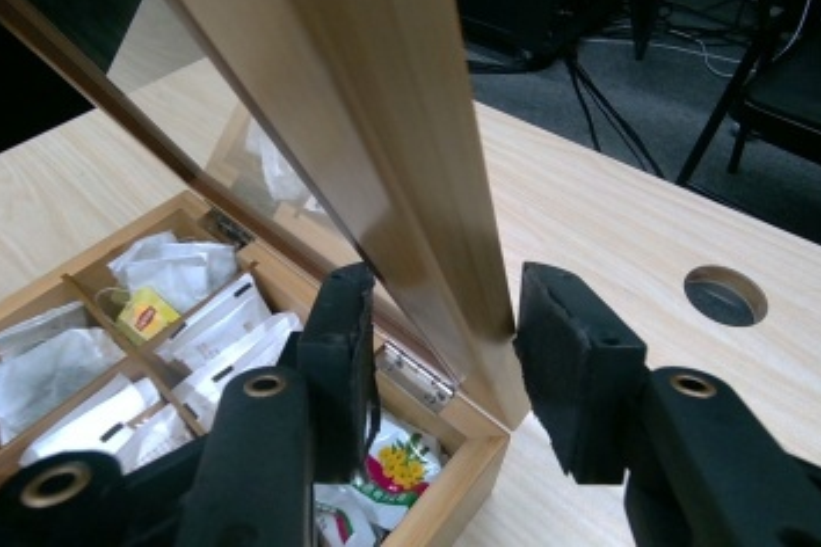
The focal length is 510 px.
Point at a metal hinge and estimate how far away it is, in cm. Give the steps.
Location: (409, 374)
Edges: (381, 354), (446, 402)
Size in the image = sqrt((446 - 381)^2 + (402 - 354)^2) = 81 px
Real size ≈ 3.5 cm
Distance = focal length * real size / size in the image = 510 * 3.5 / 81 = 22.0 cm
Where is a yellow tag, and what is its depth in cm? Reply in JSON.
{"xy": [149, 314], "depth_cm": 25.5}
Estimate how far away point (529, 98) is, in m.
1.60
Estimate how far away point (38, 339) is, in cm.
24.4
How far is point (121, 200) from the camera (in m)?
0.41
